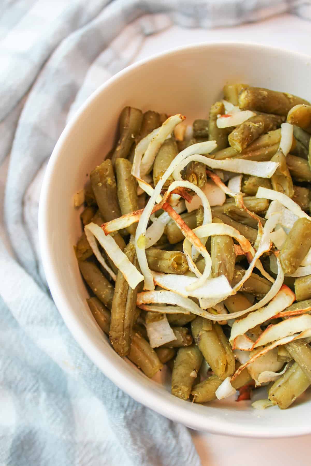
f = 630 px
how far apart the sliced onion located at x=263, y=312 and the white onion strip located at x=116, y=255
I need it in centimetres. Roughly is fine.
Approx. 7cm
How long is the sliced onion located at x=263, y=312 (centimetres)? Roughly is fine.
Approx. 3cm
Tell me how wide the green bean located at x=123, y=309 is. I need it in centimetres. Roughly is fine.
Approx. 1cm
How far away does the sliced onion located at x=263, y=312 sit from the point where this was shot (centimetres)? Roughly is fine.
Approx. 28cm
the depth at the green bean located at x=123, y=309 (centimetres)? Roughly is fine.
Approx. 28cm
